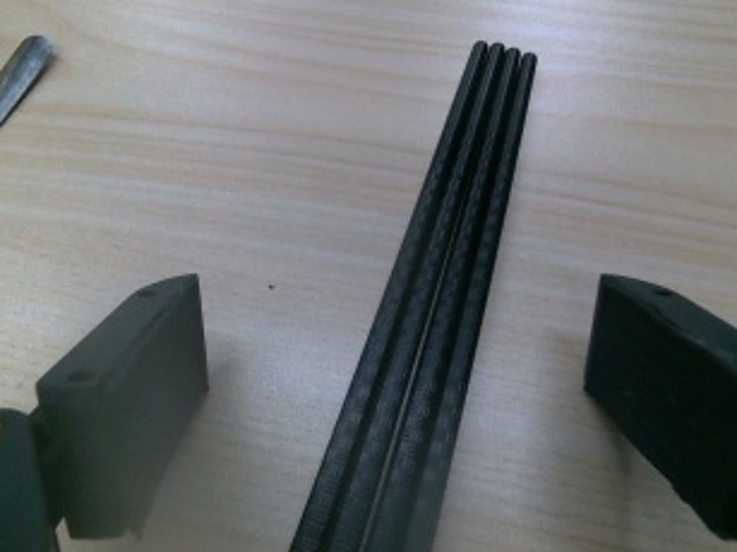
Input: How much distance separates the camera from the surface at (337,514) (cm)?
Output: 9.1 cm
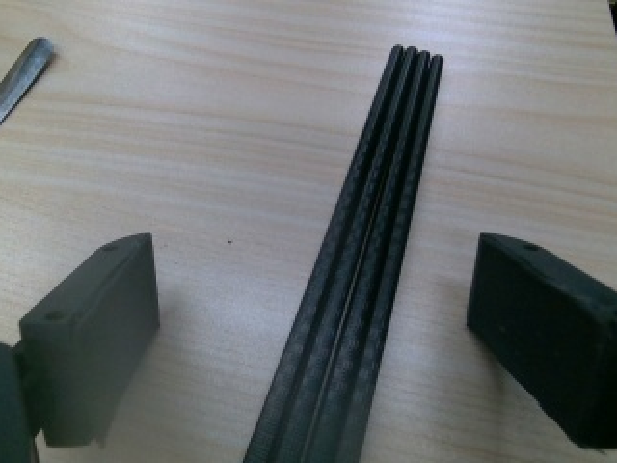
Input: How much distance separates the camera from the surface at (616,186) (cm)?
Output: 13.0 cm
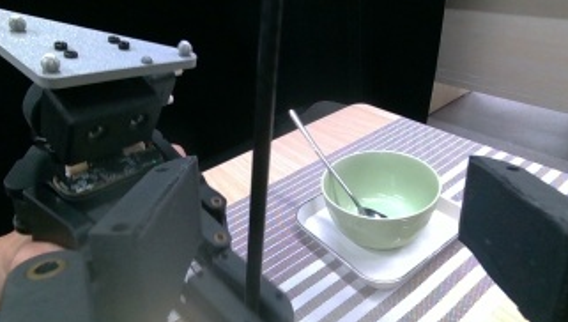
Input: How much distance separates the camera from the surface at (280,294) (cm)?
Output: 14.6 cm
